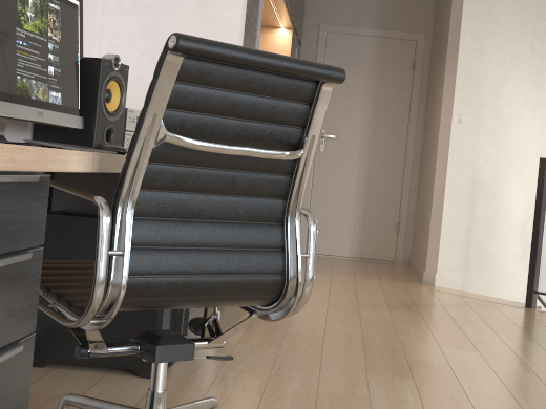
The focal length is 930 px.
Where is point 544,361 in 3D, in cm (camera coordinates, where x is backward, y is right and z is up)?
(-419, 124, -71)

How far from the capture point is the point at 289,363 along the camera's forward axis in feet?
12.0

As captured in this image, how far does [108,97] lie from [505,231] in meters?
4.85

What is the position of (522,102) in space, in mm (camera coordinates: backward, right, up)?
(-7457, 2029, 832)

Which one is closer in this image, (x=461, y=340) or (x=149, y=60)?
(x=149, y=60)

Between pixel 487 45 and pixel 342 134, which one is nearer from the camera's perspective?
pixel 487 45

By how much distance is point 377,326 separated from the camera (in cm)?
477

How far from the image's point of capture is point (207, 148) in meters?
1.89

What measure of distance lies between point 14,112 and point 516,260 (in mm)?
5667

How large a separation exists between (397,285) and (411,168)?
2.04 m

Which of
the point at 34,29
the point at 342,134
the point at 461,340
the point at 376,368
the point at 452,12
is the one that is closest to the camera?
the point at 34,29

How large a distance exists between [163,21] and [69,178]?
0.95 meters

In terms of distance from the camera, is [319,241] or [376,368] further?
[319,241]

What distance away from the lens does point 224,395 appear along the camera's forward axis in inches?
121

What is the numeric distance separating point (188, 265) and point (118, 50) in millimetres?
2260

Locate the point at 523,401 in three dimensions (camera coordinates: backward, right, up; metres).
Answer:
(-3.35, 0.91, -0.71)

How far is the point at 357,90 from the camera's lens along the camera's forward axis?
28.0 feet

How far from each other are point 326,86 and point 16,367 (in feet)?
2.98

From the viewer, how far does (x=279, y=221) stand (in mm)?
2164

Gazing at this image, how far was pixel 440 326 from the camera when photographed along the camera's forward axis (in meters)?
4.95

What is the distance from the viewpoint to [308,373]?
3502 millimetres

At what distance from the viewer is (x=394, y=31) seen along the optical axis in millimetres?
8476

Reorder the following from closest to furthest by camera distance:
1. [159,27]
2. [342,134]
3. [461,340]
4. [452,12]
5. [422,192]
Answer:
[159,27], [461,340], [452,12], [422,192], [342,134]
